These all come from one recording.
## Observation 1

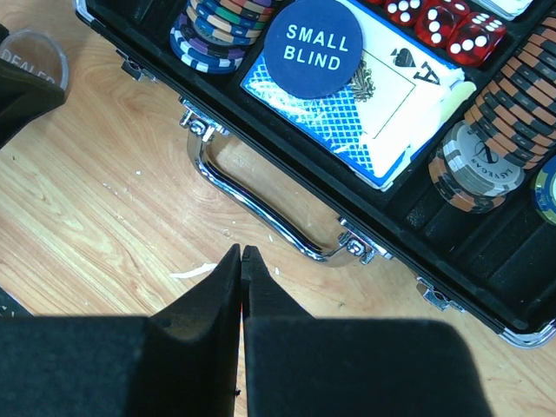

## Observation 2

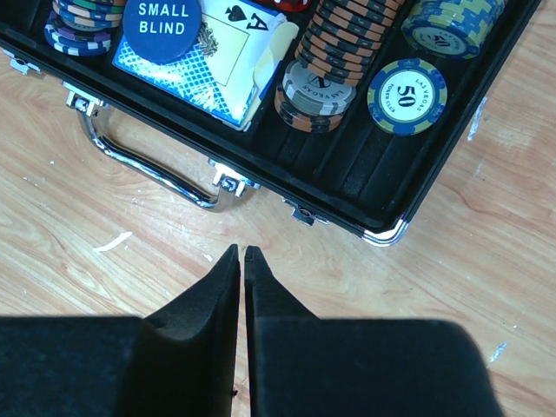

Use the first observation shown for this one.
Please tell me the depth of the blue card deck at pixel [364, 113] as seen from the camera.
I'd estimate 7 inches.
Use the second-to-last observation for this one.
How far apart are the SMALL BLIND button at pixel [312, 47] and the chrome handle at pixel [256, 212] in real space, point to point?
I'd say 4 inches.
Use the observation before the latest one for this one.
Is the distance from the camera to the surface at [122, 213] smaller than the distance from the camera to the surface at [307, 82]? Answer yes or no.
No.
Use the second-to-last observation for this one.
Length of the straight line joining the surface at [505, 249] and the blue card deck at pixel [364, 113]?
It's about 4 inches.
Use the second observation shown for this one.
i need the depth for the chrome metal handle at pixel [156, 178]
It's roughly 10 inches from the lens.
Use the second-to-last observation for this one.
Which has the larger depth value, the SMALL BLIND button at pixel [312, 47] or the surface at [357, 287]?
The surface at [357, 287] is deeper.
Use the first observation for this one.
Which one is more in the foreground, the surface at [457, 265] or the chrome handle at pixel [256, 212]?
That's the surface at [457, 265].
